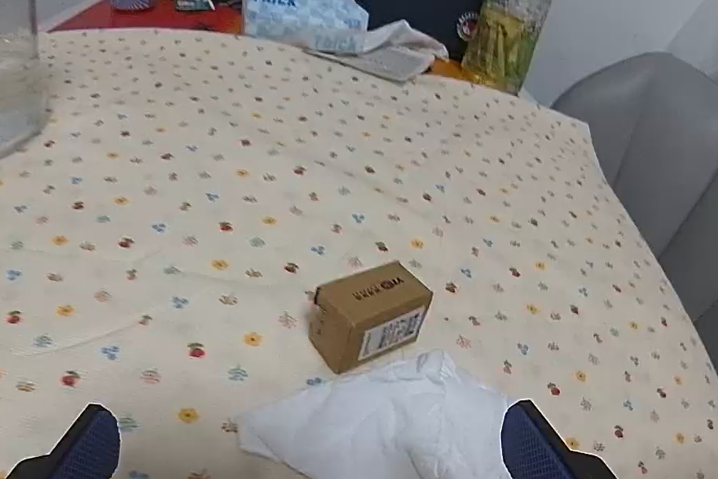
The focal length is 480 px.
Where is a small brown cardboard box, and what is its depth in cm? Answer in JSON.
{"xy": [371, 313], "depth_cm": 19.3}
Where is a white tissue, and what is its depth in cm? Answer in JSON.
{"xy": [406, 437], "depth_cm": 17.5}
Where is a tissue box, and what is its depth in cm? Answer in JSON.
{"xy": [314, 19], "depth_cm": 47.8}
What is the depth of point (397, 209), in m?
0.303
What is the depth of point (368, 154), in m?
0.355
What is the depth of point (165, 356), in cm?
19.9
